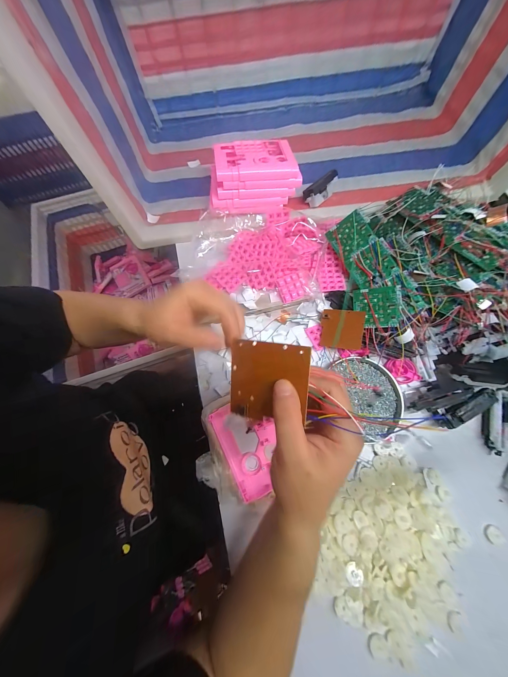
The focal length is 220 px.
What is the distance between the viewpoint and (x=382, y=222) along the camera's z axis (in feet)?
1.389

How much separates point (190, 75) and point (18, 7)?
1.415ft

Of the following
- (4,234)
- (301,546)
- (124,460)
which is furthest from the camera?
(4,234)

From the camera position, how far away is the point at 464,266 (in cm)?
35.4

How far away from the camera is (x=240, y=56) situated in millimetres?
518

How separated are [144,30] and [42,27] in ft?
1.189

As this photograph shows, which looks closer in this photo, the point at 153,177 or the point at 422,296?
the point at 422,296

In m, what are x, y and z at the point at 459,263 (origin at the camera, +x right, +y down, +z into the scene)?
(0.342, -0.125, 0.358)

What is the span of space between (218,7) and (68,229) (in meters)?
0.994

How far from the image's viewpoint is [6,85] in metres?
1.006

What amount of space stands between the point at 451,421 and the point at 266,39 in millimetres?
893

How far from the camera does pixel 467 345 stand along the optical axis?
355 millimetres

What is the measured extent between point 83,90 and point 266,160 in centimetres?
29.6

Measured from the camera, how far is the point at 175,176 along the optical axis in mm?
542

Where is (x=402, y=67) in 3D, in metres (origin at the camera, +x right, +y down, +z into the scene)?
(0.392, -0.715, 0.566)

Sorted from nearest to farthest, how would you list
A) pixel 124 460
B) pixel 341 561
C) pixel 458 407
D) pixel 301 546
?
pixel 301 546
pixel 124 460
pixel 341 561
pixel 458 407

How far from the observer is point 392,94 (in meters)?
0.611

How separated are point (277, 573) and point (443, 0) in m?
1.088

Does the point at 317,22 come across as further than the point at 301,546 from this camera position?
Yes

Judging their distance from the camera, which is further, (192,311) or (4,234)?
(4,234)

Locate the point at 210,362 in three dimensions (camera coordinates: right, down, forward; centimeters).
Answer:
(-8.3, 4.5, 40.8)

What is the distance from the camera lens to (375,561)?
0.302 meters

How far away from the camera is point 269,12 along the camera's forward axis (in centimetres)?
47.0
